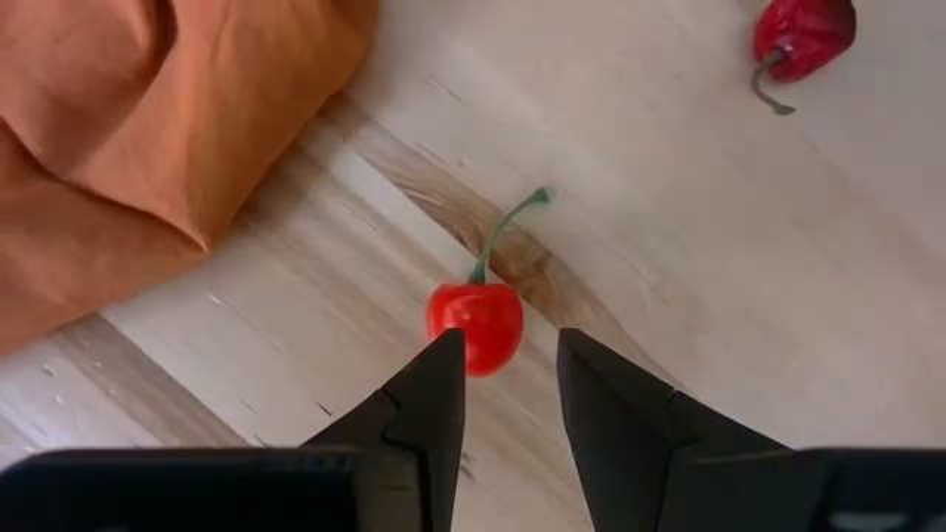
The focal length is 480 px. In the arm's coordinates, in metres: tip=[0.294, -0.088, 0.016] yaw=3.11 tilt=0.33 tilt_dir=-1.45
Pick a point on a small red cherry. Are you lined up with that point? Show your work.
Small red cherry: pixel (476, 322)
Where the gripper would land: (517, 338)
Gap right in the picture ≈ -0.011 m
Gap up in the picture ≈ 0.005 m
Picture right, in the arm's axes = (cos(yaw), sin(yaw)) = (cos(3.11), sin(3.11)) = (-1.000, 0.032)
Picture up, in the arm's axes = (-sin(yaw), cos(yaw)) = (-0.032, -1.000)
Move = gap right · picture right + gap up · picture up = -0.011 · (-1.000, 0.032) + 0.005 · (-0.032, -1.000) = (0.011, -0.005) m
Goal = tip + move = (0.294, -0.088) + (0.011, -0.005) = (0.305, -0.093) m
Distance to move = √(0.011² + (-0.005)²) = 0.012 m
Lined up (within 0.02 m)? 0.012 < 0.02, so yes
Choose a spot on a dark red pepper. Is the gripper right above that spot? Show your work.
Dark red pepper: pixel (798, 37)
Where the gripper would land: (517, 338)
Gap right in the picture ≈ 0.072 m
Gap up in the picture ≈ 0.078 m
Picture right, in the arm's axes = (cos(yaw), sin(yaw)) = (cos(3.11), sin(3.11)) = (-1.000, 0.032)
Picture up, in the arm's axes = (-sin(yaw), cos(yaw)) = (-0.032, -1.000)
Move = gap right · picture right + gap up · picture up = 0.072 · (-1.000, 0.032) + 0.078 · (-0.032, -1.000) = (-0.074, -0.076) m
Goal = tip + move = (0.294, -0.088) + (-0.074, -0.076) = (0.220, -0.164) m
Distance to move = √((-0.074)² + (-0.076)²) = 0.106 m
Lined up (within 0.02 m)? 0.106 ≥ 0.02, so no
